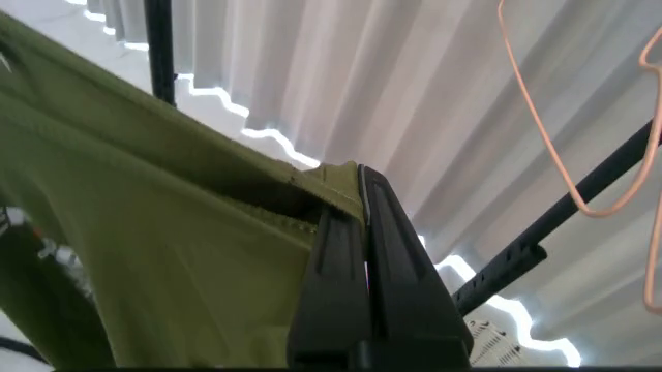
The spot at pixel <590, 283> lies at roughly 1.1 m from the camera.
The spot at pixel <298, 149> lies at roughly 1.5 m from the camera.
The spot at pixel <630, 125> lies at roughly 0.9 m from the camera.
